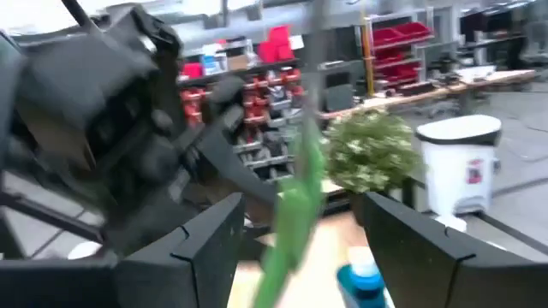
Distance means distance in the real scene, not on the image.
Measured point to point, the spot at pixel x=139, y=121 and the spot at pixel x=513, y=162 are 122.1 in apart.
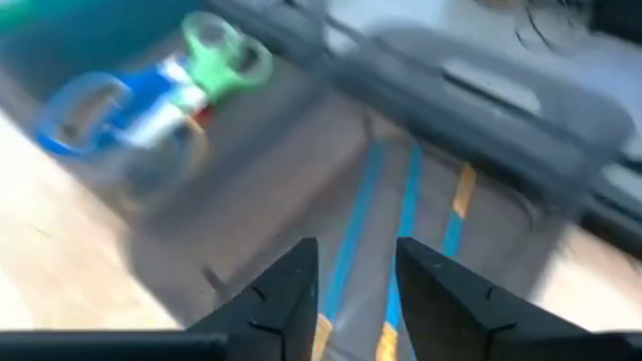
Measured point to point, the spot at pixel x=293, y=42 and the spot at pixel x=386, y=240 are 7.0 in apart.
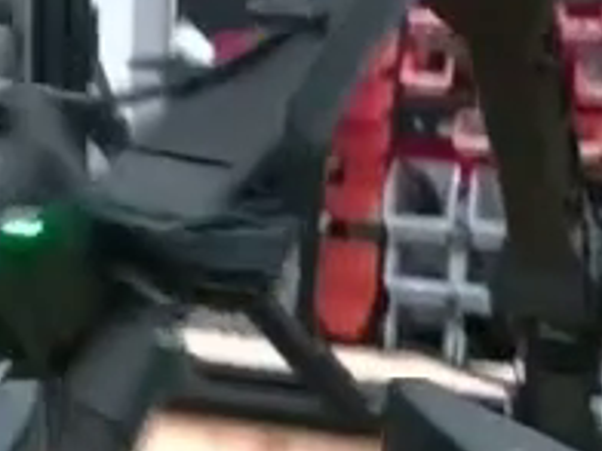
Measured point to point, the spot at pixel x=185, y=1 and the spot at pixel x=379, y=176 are 105.7 in apart.
